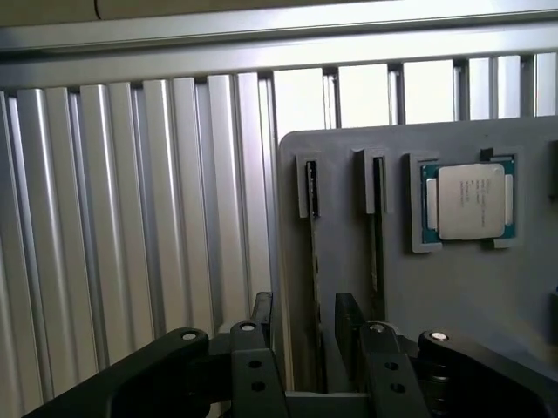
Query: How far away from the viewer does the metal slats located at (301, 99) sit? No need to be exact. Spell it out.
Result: Eight inches.
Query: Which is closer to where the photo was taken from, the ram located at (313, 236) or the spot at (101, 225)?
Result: The ram located at (313, 236).
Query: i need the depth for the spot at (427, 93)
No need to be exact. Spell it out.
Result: Eight inches.
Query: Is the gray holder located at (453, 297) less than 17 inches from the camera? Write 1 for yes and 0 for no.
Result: 1
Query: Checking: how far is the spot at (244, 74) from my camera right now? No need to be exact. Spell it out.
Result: Eight inches.
